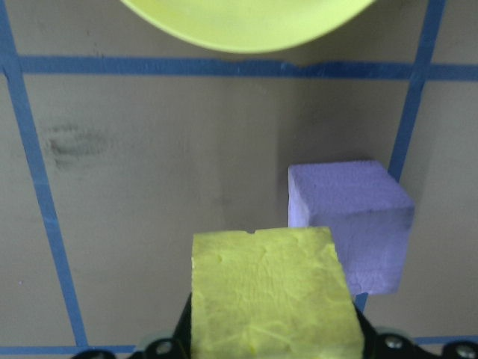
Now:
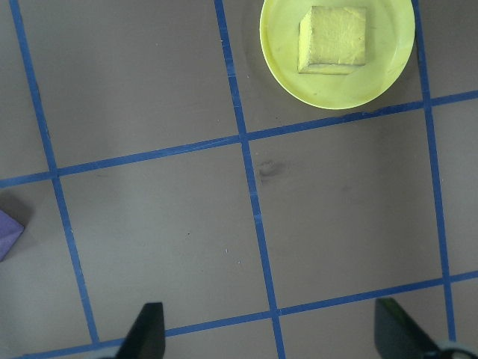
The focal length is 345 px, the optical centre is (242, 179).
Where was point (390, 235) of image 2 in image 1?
hidden
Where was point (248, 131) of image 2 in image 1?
[20, 51]
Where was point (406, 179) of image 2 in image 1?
hidden
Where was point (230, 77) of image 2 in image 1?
out of view
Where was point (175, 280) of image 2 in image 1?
out of view
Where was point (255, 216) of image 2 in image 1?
[47, 219]
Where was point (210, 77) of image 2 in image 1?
out of view
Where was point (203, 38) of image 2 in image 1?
out of view
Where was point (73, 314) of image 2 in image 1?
out of view
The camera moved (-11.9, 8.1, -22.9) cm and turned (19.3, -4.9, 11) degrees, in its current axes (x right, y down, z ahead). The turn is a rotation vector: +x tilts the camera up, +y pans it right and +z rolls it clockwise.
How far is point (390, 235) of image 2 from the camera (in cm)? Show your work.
Match in image 1: hidden, so can't triangulate
Estimated depth: about 46.2 cm
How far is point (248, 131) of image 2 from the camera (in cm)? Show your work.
Match in image 1: (20, 51)
Lens distortion: small
With the camera's turn undone = (20, 51) rotated by (-19.3, 4.9, -11) degrees = (60, 212)
Disparity in x = 60 - 248 = -188 px
Pixels from centre = 60 - 242 = -182 px
Depth = (focal length * move right - pixels from centre * move ahead) / disparity = (345 * (-11.9) - (-182) * (-22.9)) / (-188) = (-4105.5 - 4167.8) / (-188) = -8273.3 / (-188) = 44.0 cm
